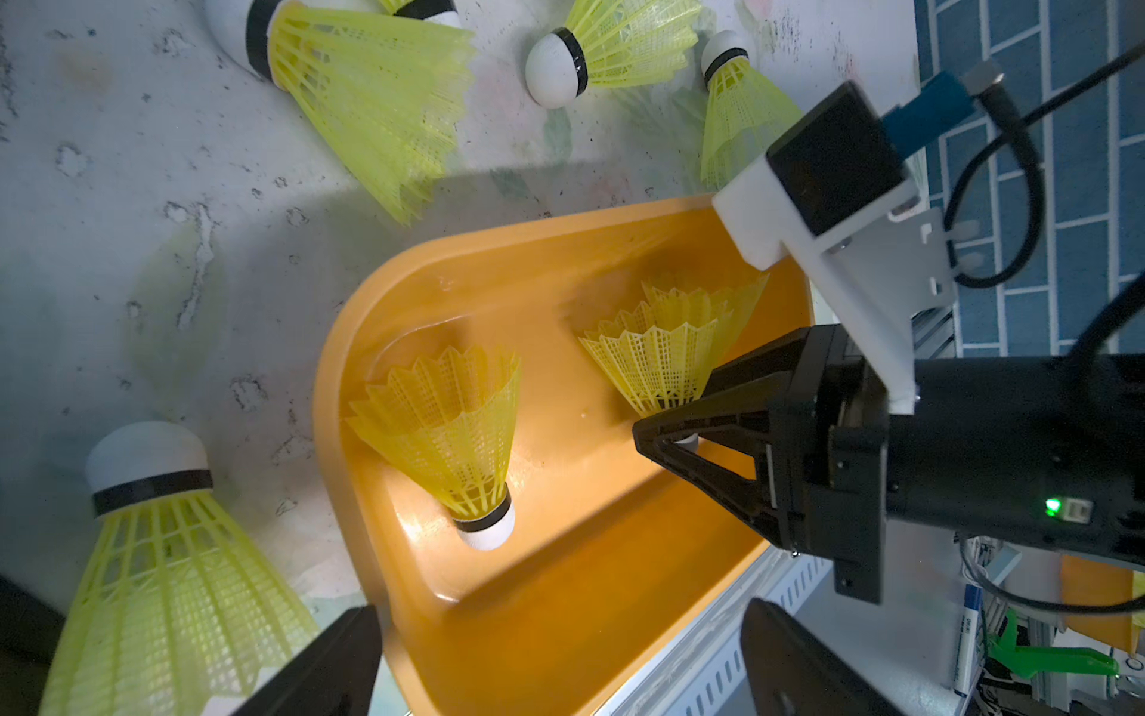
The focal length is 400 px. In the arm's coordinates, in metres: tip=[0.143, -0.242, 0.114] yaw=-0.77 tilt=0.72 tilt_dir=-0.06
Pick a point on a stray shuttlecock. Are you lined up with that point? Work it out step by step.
Stray shuttlecock: pixel (376, 76)
Spot straight below the gripper: (456, 513)
Offset right in the picture ~ -0.029 m
Offset up in the picture ~ 0.142 m
Picture right, in the arm's axes = (cos(yaw), sin(yaw)) = (cos(-0.77), sin(-0.77)) = (0.718, -0.696)
Picture up, in the arm's axes = (-sin(yaw), cos(yaw)) = (0.696, 0.718)
Move = offset right * picture right + offset up * picture up = -0.029 * (0.718, -0.696) + 0.142 * (0.696, 0.718) = (0.078, 0.122) m
Goal = tip + move = (0.143, -0.242) + (0.078, 0.122) = (0.221, -0.120) m
Length of the move = sqrt(0.078**2 + 0.122**2) = 0.145 m
Lined up (within 0.02 m)? 0.145 >= 0.02, so no
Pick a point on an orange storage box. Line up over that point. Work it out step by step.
Orange storage box: pixel (526, 627)
Spot straight below the gripper: (456, 513)
Offset right in the picture ~ 0.034 m
Offset up in the picture ~ -0.056 m
Picture right, in the arm's axes = (cos(yaw), sin(yaw)) = (cos(-0.77), sin(-0.77)) = (0.718, -0.696)
Picture up, in the arm's axes = (-sin(yaw), cos(yaw)) = (0.696, 0.718)
Move = offset right * picture right + offset up * picture up = 0.034 * (0.718, -0.696) + (-0.056) * (0.696, 0.718) = (-0.015, -0.064) m
Goal = tip + move = (0.143, -0.242) + (-0.015, -0.064) = (0.128, -0.306) m
Length of the move = sqrt((-0.015)**2 + (-0.064)**2) = 0.066 m
Lined up before moving (within 0.02 m)? 0.066 >= 0.02, so no
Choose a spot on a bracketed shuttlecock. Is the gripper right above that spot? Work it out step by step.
Bracketed shuttlecock: pixel (443, 448)
Spot straight below the gripper: (456, 513)
Offset right in the picture ~ -0.010 m
Offset up in the picture ~ 0.028 m
Picture right, in the arm's axes = (cos(yaw), sin(yaw)) = (cos(-0.77), sin(-0.77)) = (0.718, -0.696)
Picture up, in the arm's axes = (-sin(yaw), cos(yaw)) = (0.696, 0.718)
Move = offset right * picture right + offset up * picture up = -0.010 * (0.718, -0.696) + 0.028 * (0.696, 0.718) = (0.012, 0.027) m
Goal = tip + move = (0.143, -0.242) + (0.012, 0.027) = (0.155, -0.215) m
Length of the move = sqrt(0.012**2 + 0.027**2) = 0.030 m
Lined up (within 0.02 m)? 0.030 >= 0.02, so no
